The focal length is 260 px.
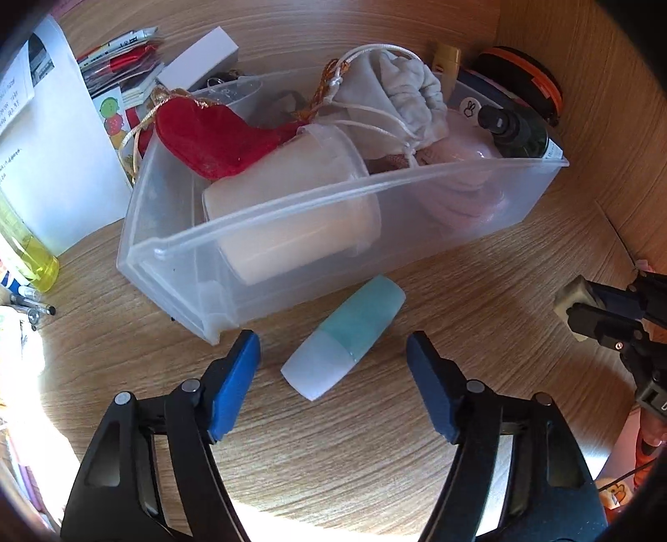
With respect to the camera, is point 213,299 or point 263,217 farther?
point 213,299

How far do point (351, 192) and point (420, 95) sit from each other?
89 millimetres

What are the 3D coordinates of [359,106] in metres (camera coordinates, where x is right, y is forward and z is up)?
(0.013, 0.113, 0.085)

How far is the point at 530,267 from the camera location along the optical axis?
15.2 cm

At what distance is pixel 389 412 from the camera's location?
0.105 metres

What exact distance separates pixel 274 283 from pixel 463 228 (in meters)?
0.110

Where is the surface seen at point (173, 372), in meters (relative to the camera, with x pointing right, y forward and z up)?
(-0.086, 0.109, -0.054)

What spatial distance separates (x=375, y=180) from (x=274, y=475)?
5.04 inches

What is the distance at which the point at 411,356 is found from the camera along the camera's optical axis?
4.30 inches

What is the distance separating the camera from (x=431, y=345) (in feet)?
0.322

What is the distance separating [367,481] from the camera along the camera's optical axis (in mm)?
86

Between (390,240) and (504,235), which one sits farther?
(504,235)

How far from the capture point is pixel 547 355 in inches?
4.58

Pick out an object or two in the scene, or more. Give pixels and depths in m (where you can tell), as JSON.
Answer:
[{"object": "red pouch", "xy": [208, 138], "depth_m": 0.091}, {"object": "white jar", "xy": [278, 172], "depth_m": 0.094}, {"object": "grey drawstring bag", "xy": [399, 96], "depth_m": 0.108}, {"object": "clear plastic bin", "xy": [292, 234]}]

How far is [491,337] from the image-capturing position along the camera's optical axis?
0.409 ft

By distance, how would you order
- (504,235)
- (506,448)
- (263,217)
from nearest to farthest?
(263,217)
(506,448)
(504,235)

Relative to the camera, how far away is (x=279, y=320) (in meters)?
0.129

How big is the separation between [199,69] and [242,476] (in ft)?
0.929
